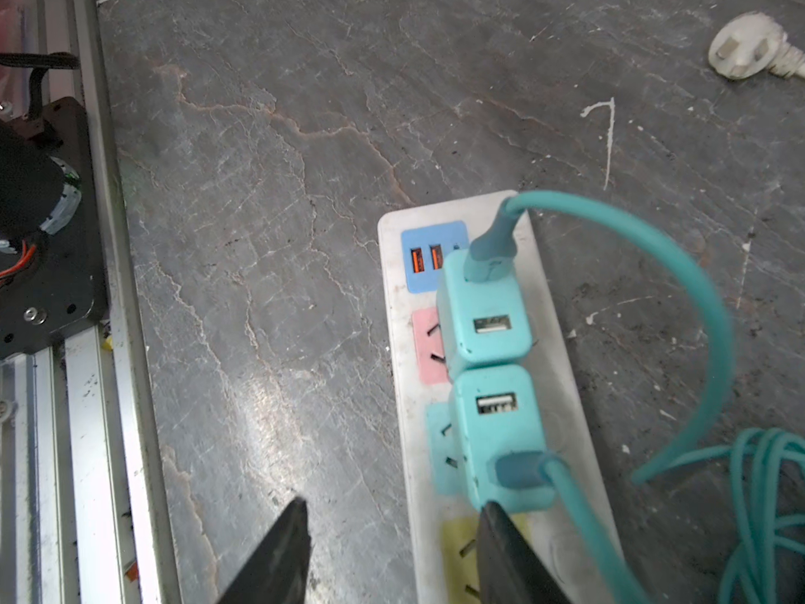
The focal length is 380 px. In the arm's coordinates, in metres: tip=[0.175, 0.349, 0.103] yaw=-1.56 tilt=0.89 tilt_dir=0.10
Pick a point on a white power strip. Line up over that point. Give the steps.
White power strip: pixel (441, 515)
Where the gripper would land: (411, 498)
Gap right in the picture ≈ 0.014 m
Gap up in the picture ≈ -0.006 m
Picture right, in the arm's axes = (cos(yaw), sin(yaw)) = (cos(-1.56), sin(-1.56)) = (0.011, -1.000)
Picture up, in the arm's axes = (-sin(yaw), cos(yaw)) = (1.000, 0.011)
Move = gap right × picture right + gap up × picture up = 0.014 × (0.011, -1.000) + (-0.006) × (1.000, 0.011) = (-0.006, -0.014) m
New position = tip + move = (0.175, 0.349) + (-0.006, -0.014) = (0.169, 0.335) m
Distance to move = √((-0.006)² + (-0.014)²) = 0.015 m
Lined up to begin with (within 0.02 m)? 0.015 < 0.02, so yes
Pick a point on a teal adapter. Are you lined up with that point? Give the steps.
Teal adapter: pixel (493, 398)
Where the gripper would land: (411, 498)
Gap right in the picture ≈ 0.033 m
Gap up in the picture ≈ 0.032 m
Picture right, in the arm's axes = (cos(yaw), sin(yaw)) = (cos(-1.56), sin(-1.56)) = (0.011, -1.000)
Picture up, in the arm's axes = (-sin(yaw), cos(yaw)) = (1.000, 0.011)
Move = gap right × picture right + gap up × picture up = 0.033 × (0.011, -1.000) + 0.032 × (1.000, 0.011) = (0.032, -0.033) m
New position = tip + move = (0.175, 0.349) + (0.032, -0.033) = (0.207, 0.316) m
Distance to move = √(0.032² + (-0.033)²) = 0.046 m
Lined up (within 0.02 m)? 0.046 ≥ 0.02, so no
